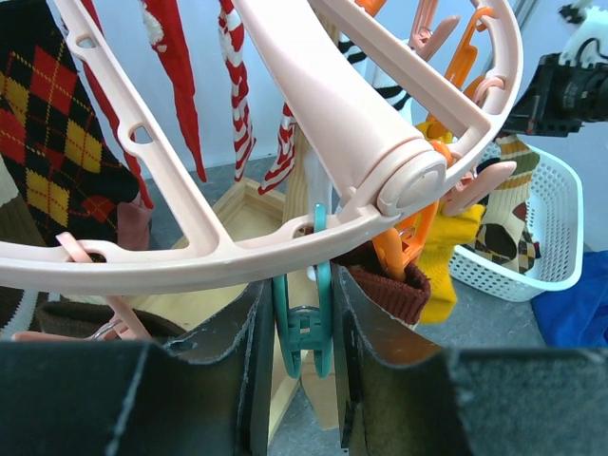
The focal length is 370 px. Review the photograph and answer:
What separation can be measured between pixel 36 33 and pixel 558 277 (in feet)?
2.21

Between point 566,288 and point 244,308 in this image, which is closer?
point 244,308

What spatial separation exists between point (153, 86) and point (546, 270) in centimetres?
70.1

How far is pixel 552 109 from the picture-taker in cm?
46.1

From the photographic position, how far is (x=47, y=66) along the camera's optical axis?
0.957ft

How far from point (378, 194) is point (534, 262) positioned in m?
0.63

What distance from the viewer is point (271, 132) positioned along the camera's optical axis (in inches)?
28.29

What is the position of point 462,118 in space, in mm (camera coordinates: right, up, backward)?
(64, 47, -155)

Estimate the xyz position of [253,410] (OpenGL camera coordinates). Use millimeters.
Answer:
(-11, -36, -74)

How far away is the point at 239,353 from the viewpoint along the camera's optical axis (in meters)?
0.07

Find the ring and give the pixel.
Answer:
(190,265)

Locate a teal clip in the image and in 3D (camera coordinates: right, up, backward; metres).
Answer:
[304, 328], at (-0.002, -0.034, -0.129)

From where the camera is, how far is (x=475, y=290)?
58.8 cm

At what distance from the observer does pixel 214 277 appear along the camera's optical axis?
98 millimetres

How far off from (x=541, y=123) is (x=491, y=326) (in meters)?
0.29

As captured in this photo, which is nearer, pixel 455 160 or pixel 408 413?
pixel 408 413

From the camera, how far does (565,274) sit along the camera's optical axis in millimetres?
537

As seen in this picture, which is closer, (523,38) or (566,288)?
(566,288)

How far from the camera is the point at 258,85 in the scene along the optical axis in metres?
0.64
